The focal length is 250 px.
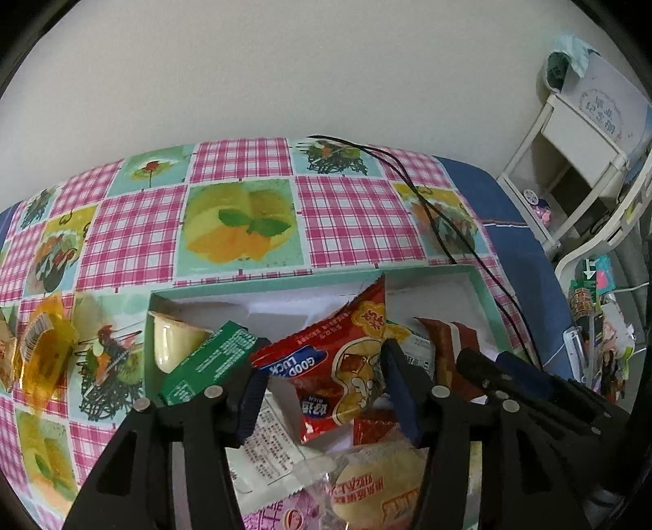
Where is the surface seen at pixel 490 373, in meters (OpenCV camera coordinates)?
(0.091, 0.051, 0.109)

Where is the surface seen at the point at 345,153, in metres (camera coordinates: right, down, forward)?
(0.028, -0.173, 0.311)

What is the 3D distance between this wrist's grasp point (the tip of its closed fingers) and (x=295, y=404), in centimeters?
5.9

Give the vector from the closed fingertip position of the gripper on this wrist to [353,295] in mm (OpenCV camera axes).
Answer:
(24, -22, 77)

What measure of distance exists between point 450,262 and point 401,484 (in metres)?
0.23

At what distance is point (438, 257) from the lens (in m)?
0.26

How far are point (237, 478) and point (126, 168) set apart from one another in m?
0.37

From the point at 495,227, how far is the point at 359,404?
358 millimetres

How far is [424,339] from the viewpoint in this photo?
173 millimetres

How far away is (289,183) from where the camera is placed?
261 mm

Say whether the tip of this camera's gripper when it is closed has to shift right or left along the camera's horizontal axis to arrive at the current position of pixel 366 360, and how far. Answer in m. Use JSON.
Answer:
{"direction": "right", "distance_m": 0.018}

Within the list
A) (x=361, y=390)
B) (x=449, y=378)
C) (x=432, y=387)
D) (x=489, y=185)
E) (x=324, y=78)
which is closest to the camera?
(x=432, y=387)

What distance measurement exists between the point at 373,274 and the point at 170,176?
25.6cm

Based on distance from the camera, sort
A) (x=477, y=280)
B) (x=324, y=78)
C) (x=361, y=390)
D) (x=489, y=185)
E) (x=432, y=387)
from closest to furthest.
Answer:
(x=432, y=387) < (x=361, y=390) < (x=477, y=280) < (x=324, y=78) < (x=489, y=185)

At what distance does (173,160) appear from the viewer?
252mm

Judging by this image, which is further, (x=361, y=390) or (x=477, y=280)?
(x=477, y=280)

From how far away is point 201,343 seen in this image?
0.473ft

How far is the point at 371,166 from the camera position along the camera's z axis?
1.013ft

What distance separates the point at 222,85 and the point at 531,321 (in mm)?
508

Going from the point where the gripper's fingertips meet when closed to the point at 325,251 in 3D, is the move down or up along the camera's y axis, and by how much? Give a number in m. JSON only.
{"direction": "up", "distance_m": 0.060}

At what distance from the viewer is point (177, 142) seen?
272mm

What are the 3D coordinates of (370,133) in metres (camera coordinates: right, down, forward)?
(0.072, -0.233, 0.345)

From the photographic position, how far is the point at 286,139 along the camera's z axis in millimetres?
306

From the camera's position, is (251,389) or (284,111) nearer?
(251,389)

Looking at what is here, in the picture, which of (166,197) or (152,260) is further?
(166,197)

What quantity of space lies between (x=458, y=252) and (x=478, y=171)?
11.71 inches

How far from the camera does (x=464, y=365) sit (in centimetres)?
13.3
